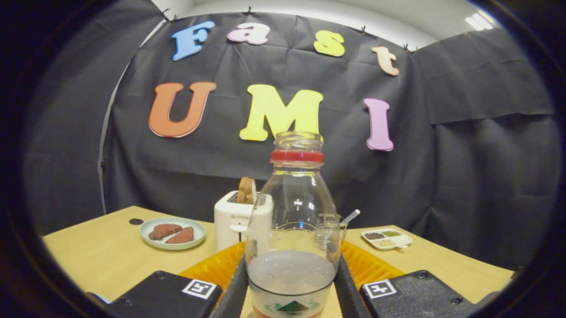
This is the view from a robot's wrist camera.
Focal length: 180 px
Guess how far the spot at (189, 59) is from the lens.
74 cm

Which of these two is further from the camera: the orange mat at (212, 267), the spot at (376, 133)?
the spot at (376, 133)

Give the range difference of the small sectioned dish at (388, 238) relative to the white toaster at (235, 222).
18 cm

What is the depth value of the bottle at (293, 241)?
9 cm

